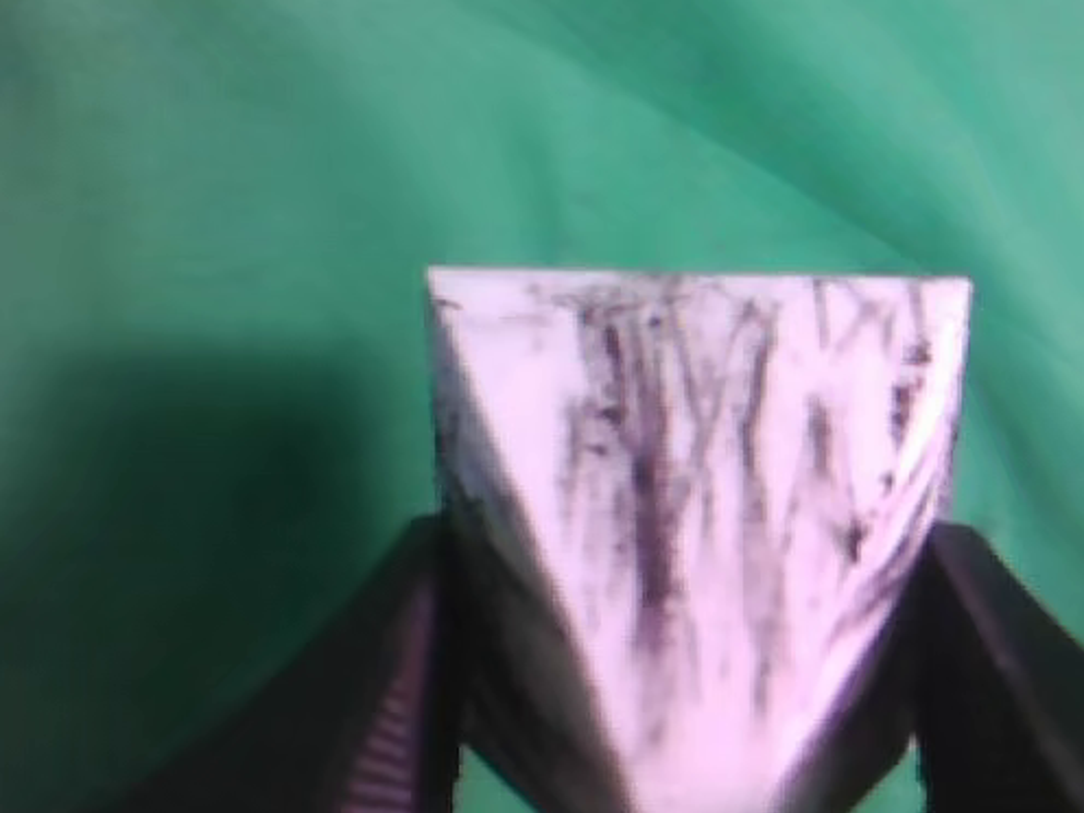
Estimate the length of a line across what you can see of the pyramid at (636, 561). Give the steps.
Physical size ≈ 4.4 cm
Endpoints: (461, 558), (915, 567)
Apparent size = √((915 − 461)² + (567 − 558)²) = 454 px
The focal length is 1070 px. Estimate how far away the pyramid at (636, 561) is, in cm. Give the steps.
Distance = focal length × physical size ÷ apparent size = 1070 × 4.4 ÷ 454 = 10.4 cm
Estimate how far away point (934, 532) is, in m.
0.114
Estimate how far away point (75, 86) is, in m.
0.240
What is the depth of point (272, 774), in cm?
7.1
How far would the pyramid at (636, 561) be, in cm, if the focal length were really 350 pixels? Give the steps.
Distance = focal length × physical size ÷ apparent size = 350 × 4.4 ÷ 454 = 3.4 cm
